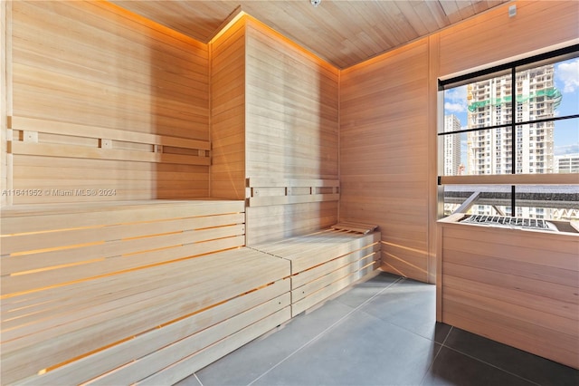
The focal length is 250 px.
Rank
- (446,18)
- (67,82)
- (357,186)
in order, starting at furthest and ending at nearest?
(357,186), (446,18), (67,82)

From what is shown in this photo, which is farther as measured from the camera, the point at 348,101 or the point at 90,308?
the point at 348,101

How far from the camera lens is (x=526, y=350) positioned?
1635 millimetres

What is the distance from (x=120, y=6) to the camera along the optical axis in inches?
92.0

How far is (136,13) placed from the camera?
7.92ft

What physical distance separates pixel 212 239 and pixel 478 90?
11.0 feet

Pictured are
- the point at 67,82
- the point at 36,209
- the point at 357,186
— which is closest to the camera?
the point at 36,209

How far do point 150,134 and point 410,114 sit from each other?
2.88 m

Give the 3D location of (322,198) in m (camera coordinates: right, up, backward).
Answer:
(0.44, -0.08, -3.35)

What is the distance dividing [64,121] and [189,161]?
1067 mm

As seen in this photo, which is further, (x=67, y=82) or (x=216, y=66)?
(x=216, y=66)

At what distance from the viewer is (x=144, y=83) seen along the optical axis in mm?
2521

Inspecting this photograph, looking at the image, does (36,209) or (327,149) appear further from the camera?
(327,149)

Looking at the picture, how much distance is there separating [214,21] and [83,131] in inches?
64.0

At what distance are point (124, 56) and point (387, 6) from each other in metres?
2.54

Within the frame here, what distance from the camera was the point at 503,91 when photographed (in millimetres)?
2588

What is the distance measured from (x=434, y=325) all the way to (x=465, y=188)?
154 cm

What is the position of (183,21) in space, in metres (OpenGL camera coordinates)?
(-1.07, 1.72, -2.52)

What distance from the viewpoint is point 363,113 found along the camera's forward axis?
336cm

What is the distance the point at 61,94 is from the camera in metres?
2.08

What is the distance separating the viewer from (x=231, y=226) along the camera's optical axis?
7.70 ft

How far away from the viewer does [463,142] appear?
2.98m

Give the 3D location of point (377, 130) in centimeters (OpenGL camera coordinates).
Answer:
(113, 81, -322)
